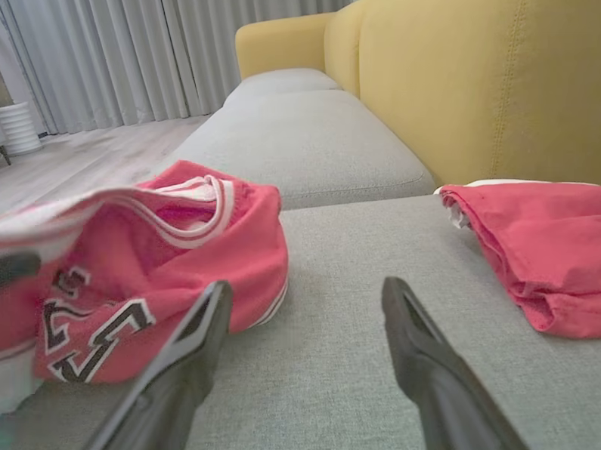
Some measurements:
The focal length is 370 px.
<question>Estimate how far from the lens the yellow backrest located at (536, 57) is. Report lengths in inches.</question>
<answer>20.1 inches</answer>
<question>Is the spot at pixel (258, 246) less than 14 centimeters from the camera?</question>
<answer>no</answer>
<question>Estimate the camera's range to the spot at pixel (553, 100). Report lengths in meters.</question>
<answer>0.525 meters</answer>
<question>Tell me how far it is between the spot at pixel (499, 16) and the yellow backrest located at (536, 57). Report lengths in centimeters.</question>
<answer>7.8 centimeters</answer>
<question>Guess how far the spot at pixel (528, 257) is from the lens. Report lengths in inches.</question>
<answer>9.7 inches</answer>
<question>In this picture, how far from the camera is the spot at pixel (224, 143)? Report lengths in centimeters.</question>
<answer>83.5 centimeters</answer>
